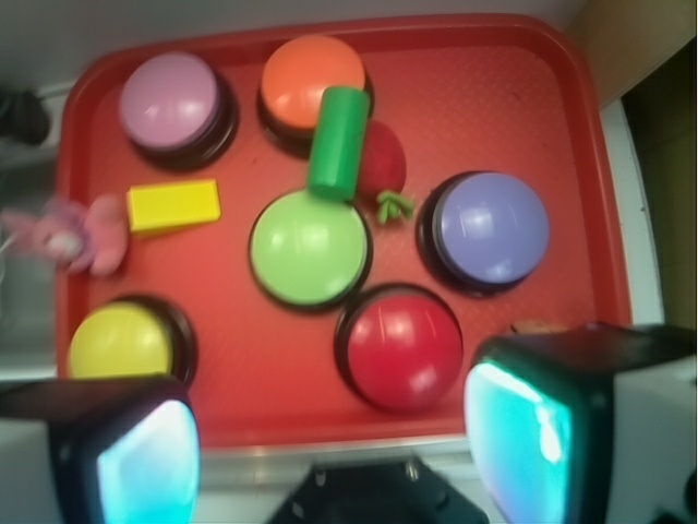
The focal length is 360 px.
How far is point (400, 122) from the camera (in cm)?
26.7
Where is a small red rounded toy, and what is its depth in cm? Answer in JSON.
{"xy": [381, 157], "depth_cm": 22.0}
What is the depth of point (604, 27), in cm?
22.9
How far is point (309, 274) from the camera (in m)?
0.229
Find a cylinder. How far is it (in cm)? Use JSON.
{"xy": [337, 142], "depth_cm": 20.3}
